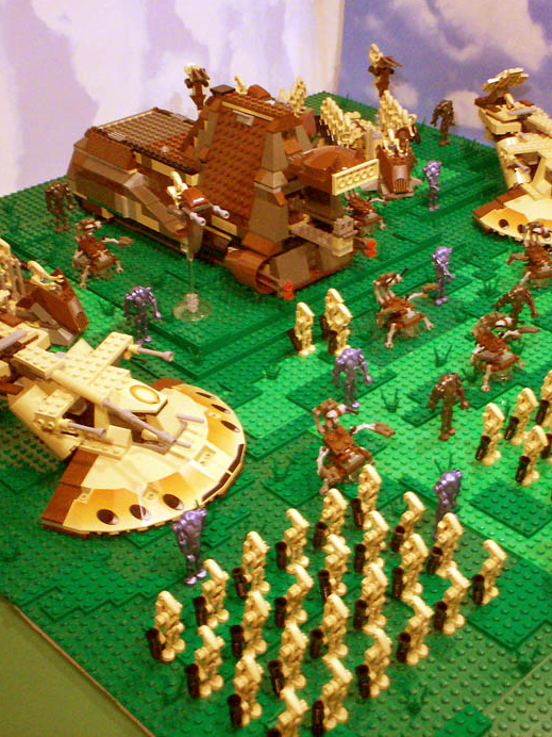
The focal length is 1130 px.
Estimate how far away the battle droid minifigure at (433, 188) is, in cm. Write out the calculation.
Opposite edges: (433, 160), (429, 210)
Physical size ~ 5.0 cm
Size in the image = sqrt((433 - 429)**2 + (210 - 160)**2) = 50 px
Depth = focal length * physical size / size in the image = 1130 * 5.0 / 50 = 113.0 cm
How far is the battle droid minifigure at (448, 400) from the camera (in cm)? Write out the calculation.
Opposite edges: (453, 372), (444, 441)
Physical size ~ 4.8 cm
Size in the image = sqrt((453 - 444)**2 + (441 - 372)**2) = 70 px
Depth = focal length * physical size / size in the image = 1130 * 4.8 / 70 = 77.5 cm
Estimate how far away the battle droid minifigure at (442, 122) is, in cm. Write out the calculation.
Opposite edges: (441, 100), (444, 145)
Physical size ~ 5.1 cm
Size in the image = sqrt((444 - 441)**2 + (145 - 100)**2) = 45 px
Depth = focal length * physical size / size in the image = 1130 * 5.1 / 45 = 128.1 cm
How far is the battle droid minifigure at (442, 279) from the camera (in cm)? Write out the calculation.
Opposite edges: (442, 245), (444, 302)
Physical size ~ 4.8 cm
Size in the image = sqrt((444 - 442)**2 + (302 - 245)**2) = 57 px
Depth = focal length * physical size / size in the image = 1130 * 4.8 / 57 = 95.2 cm
